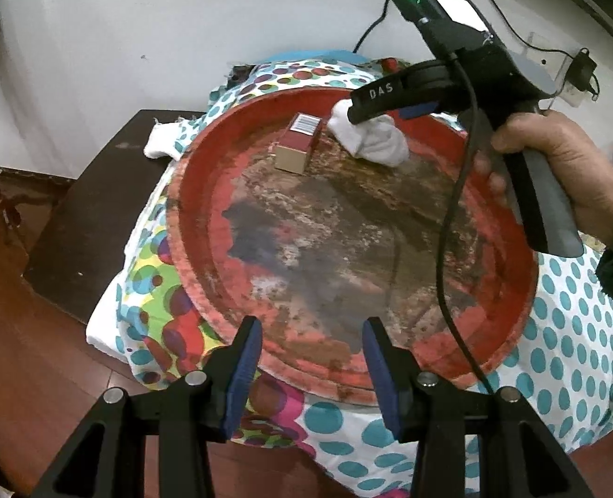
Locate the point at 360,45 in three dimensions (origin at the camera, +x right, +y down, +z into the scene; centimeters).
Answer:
(9.1, -34.8, 39.1)

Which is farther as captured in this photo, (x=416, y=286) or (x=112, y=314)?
(x=112, y=314)

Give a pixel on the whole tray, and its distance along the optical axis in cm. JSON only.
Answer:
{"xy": [195, 223], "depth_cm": 21.3}

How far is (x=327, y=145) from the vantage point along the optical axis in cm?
29.7

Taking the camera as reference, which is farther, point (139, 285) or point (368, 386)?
point (139, 285)

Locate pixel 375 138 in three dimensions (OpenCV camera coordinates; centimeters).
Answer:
(6.7, -10.7, 25.9)

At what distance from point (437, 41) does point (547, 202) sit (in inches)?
4.68

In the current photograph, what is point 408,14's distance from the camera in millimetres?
133

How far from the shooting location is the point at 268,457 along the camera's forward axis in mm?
667

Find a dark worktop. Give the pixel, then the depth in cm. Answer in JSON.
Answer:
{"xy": [78, 223], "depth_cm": 38.1}

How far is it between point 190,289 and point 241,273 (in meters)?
0.06

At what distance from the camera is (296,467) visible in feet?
2.15

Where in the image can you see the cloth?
(573,331)

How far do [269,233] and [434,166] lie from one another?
210 millimetres

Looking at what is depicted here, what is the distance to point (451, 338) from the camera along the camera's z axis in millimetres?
193

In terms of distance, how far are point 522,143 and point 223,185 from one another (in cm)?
23.9

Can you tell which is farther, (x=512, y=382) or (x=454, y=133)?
(x=454, y=133)

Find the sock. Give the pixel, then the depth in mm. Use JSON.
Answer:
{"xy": [377, 139], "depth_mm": 259}

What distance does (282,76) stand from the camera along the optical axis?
34.6 centimetres

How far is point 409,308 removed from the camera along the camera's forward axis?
204 mm

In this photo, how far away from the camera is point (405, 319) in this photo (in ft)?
0.65

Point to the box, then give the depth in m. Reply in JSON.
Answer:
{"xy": [298, 149], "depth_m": 0.245}
